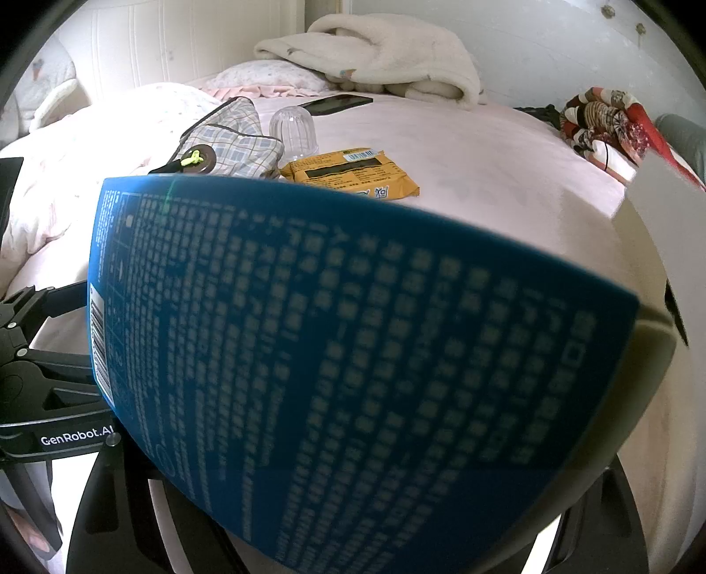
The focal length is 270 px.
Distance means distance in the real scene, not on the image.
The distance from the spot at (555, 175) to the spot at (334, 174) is 33.6 centimetres.
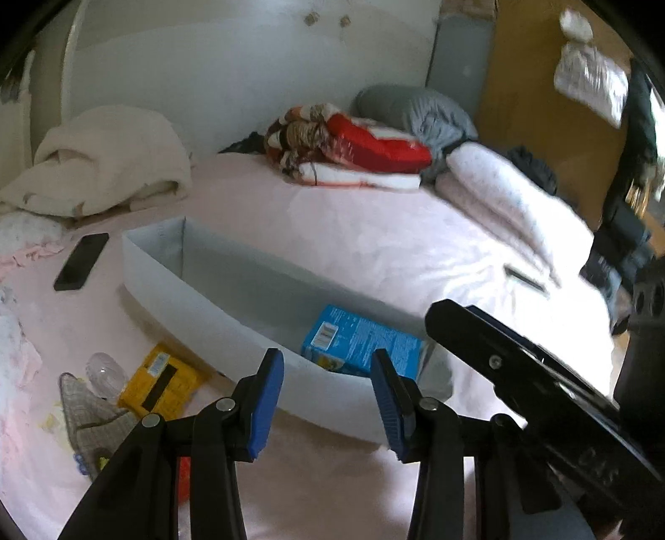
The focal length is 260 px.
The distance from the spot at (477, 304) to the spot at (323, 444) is 36.9 centimetres.
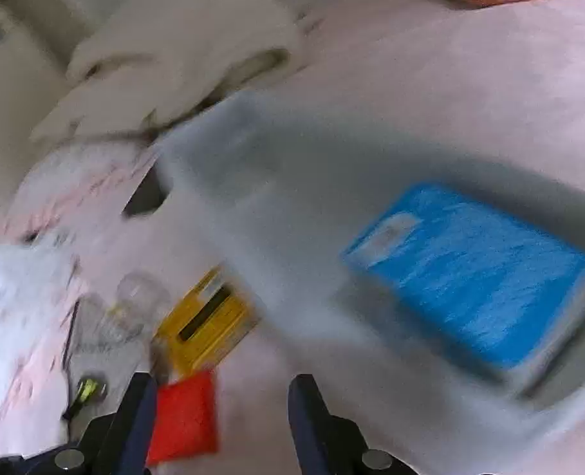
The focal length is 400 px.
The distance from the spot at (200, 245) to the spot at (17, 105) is 90.8 centimetres.
